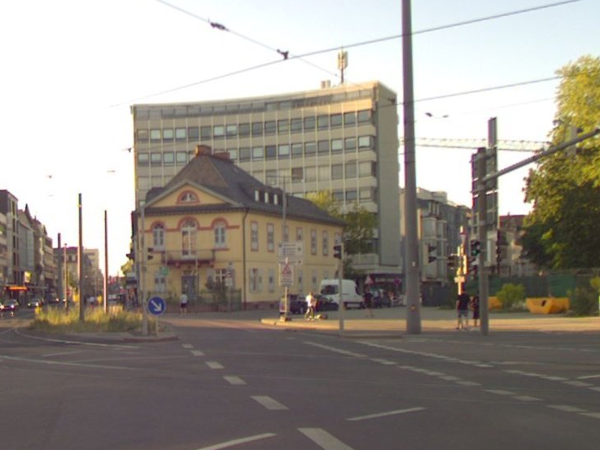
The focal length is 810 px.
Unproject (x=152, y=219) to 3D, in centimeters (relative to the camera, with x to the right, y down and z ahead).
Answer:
(-1332, -55, 7290)

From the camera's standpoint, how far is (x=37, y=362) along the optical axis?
59.0ft

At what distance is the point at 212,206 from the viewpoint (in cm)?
7232

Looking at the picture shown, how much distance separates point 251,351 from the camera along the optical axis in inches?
812

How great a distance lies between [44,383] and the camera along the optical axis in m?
13.1

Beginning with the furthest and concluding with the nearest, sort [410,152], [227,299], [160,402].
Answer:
[227,299]
[410,152]
[160,402]

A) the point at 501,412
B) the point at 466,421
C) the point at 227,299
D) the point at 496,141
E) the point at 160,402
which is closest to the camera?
the point at 466,421

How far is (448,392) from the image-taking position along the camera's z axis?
39.9 ft

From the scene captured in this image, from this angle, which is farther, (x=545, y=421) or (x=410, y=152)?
(x=410, y=152)

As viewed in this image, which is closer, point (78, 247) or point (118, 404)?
point (118, 404)

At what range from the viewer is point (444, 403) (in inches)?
426

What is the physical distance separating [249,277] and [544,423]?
212 ft

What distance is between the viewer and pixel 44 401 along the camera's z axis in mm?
10488

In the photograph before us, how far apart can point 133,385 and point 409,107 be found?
2082 centimetres

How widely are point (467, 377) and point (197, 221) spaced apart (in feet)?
196

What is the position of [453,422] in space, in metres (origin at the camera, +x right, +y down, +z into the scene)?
(1.53, 2.01, 8.94)

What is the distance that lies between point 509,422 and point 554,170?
7437cm

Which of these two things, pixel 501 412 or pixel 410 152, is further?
pixel 410 152

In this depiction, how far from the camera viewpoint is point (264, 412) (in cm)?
962

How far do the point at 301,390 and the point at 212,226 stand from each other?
6073cm

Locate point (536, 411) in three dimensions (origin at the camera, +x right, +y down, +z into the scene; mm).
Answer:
(2599, 2079, 10001)

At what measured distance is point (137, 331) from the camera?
103ft

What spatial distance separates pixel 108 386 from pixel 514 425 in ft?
21.0
